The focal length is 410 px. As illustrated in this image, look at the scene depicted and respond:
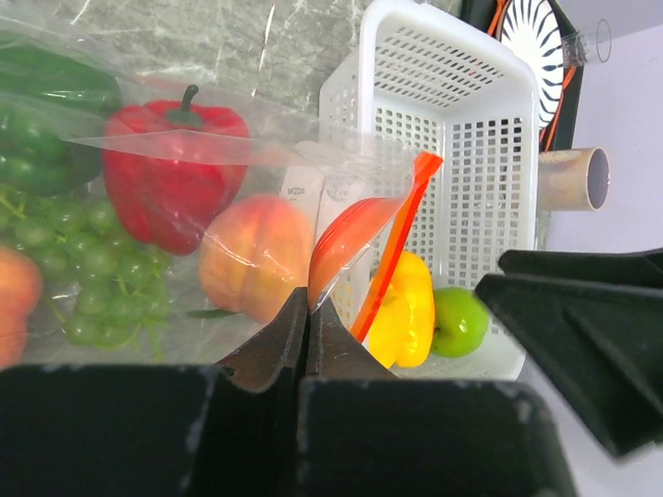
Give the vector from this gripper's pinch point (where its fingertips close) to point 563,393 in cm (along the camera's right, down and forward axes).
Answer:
(9.6, 3.8, 0.6)

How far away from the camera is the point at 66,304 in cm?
25.4

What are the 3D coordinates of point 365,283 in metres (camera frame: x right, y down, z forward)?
(0.025, 0.023, 0.292)

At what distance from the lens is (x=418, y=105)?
1.481 ft

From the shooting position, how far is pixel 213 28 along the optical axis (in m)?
0.317

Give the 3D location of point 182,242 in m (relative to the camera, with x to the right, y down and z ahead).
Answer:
(-0.097, -0.006, 0.266)

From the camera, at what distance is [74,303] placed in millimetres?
255

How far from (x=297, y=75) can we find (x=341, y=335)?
32.6 cm

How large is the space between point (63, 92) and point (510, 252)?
298 mm

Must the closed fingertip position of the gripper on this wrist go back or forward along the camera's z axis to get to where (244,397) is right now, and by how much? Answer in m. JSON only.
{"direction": "back", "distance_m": 0.108}

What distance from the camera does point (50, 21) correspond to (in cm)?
25.2

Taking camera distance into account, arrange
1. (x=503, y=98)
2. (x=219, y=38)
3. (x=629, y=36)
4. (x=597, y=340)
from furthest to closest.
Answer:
(x=629, y=36) > (x=503, y=98) > (x=219, y=38) > (x=597, y=340)

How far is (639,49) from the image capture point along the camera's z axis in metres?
0.702

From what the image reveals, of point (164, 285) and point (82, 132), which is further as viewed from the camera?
point (164, 285)

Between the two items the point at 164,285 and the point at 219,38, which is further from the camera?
the point at 219,38

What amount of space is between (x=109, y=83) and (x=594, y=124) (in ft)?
2.616

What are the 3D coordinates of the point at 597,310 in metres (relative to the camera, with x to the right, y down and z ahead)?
(0.098, 0.022, 0.148)

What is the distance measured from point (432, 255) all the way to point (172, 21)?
36.2 centimetres

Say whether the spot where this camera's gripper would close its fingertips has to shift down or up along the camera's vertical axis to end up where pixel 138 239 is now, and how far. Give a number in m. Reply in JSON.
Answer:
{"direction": "up", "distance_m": 0.025}

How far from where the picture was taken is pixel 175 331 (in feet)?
0.980

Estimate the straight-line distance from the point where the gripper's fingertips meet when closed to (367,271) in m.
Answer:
0.148

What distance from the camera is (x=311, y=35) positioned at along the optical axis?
0.374 metres

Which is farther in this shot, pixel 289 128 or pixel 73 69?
pixel 289 128

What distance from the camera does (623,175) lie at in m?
0.690

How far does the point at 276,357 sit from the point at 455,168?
0.453 meters

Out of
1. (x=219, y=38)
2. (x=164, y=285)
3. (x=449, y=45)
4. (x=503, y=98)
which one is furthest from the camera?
(x=503, y=98)

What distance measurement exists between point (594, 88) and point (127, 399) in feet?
3.067
